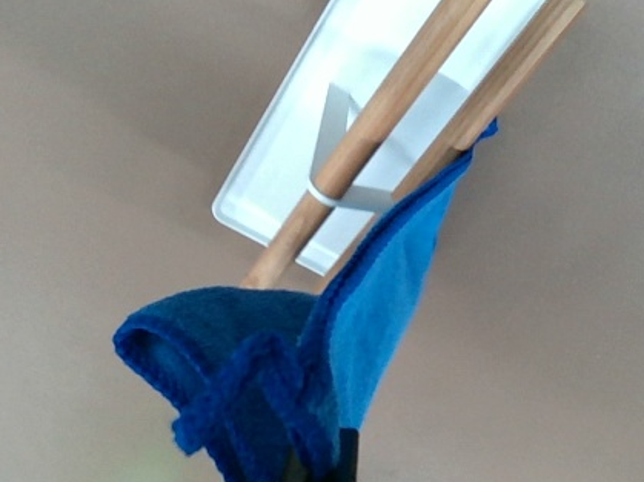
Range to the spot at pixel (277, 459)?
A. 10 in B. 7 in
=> B
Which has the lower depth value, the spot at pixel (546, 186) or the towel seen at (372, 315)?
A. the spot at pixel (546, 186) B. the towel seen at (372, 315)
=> B
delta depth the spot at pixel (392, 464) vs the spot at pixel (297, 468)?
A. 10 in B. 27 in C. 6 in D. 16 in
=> D
